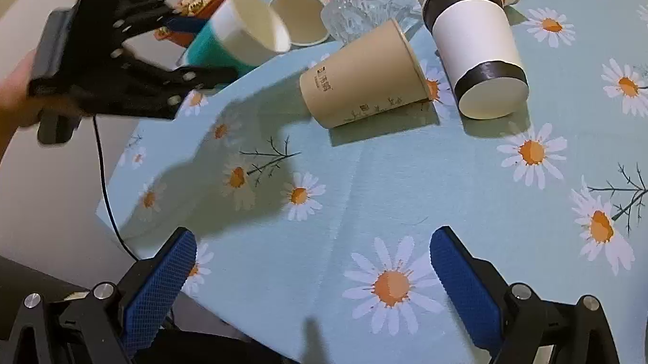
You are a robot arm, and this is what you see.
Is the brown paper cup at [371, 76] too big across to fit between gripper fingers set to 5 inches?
no

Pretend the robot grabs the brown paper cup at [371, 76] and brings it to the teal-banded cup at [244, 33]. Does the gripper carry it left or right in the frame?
left

